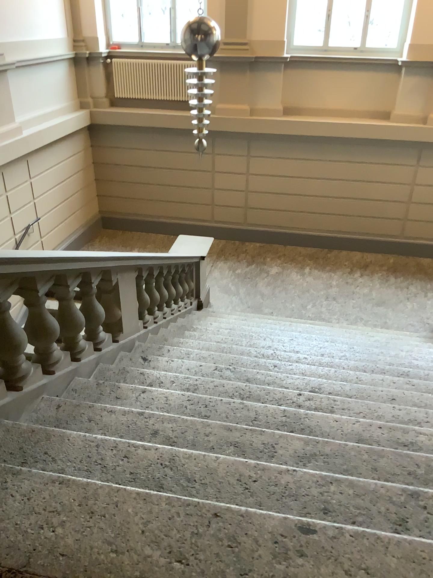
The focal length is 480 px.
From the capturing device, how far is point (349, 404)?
9.66ft

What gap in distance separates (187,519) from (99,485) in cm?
34

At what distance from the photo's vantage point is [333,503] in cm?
176

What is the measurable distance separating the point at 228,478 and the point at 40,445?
0.80 m

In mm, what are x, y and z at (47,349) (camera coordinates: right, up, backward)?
(-891, -356, -2535)

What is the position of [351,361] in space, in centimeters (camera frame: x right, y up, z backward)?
(114, -66, -400)

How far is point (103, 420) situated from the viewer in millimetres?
2332

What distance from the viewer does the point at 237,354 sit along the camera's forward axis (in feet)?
13.0

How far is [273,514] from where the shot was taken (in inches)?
62.2

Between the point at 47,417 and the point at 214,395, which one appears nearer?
the point at 47,417

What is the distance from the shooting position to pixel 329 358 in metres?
4.05

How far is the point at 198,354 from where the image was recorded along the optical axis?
12.6 ft

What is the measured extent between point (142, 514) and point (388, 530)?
0.83 meters

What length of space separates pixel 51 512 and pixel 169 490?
0.42 m

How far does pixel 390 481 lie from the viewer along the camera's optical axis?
6.34ft

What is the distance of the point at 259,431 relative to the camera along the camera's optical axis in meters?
2.39

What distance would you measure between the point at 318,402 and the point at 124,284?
1.64 m

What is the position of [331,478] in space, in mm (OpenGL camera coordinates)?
(467, -789, -1929)

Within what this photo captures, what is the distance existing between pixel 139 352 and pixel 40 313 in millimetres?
1328
